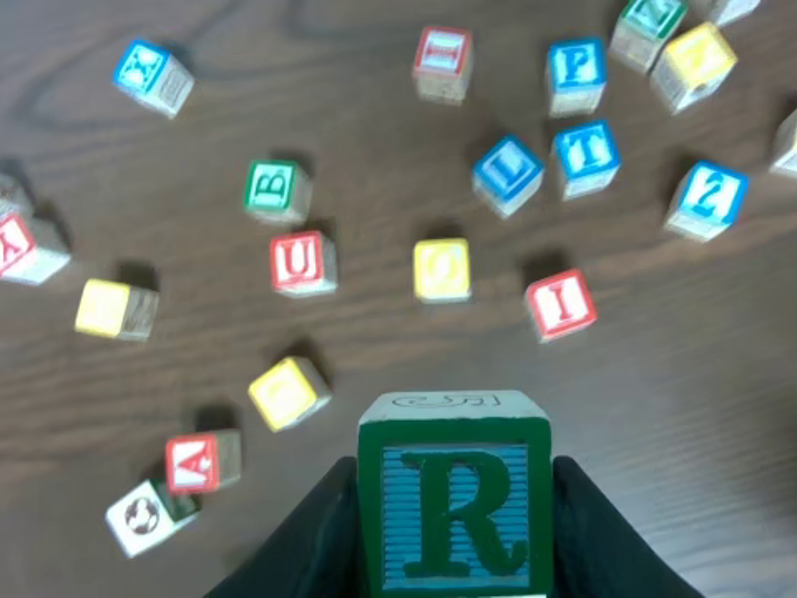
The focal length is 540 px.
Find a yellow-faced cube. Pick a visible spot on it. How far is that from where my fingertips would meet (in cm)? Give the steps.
Where the fingertips would meet: at (440, 491), depth ~ 9.5 cm
Yellow-faced cube: at (444, 263), depth ~ 30.4 cm
Ahead = object depth - fingertip depth = 30.4 - 9.5 = 20.9 cm
Right of the fingertips ~ 0.0 cm
Down from the fingertips ~ -5.4 cm
Distance = sqrt(ahead**2 + right**2 + down**2) = sqrt(20.9**2 + 0.0**2 + (-5.4)**2) = 21.6 cm
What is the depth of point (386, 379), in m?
0.329
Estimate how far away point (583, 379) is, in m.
0.318
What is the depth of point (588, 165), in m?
0.304
